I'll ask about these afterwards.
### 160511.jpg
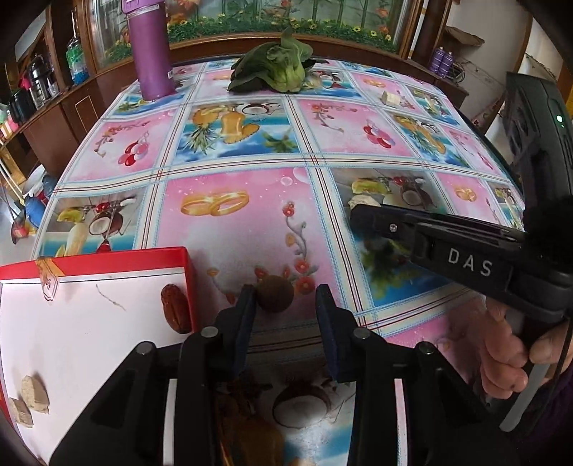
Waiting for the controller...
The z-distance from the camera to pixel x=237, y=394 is 10.0 cm.
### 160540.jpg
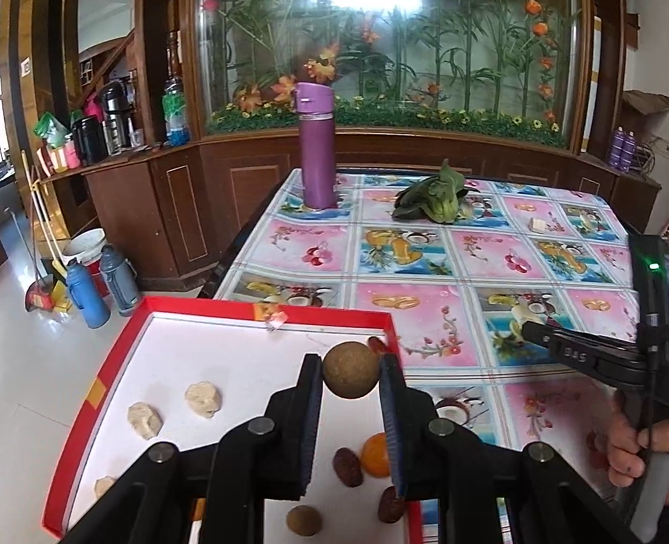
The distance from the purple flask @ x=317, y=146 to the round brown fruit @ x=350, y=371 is 48.5 cm.
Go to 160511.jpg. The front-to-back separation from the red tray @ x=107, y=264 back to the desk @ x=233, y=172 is 7.6 cm.
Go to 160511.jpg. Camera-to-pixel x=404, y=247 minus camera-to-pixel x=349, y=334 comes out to 8.4 cm.
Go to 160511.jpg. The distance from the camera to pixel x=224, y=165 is 18.6 cm.
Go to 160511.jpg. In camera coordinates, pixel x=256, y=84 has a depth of 26.5 cm.
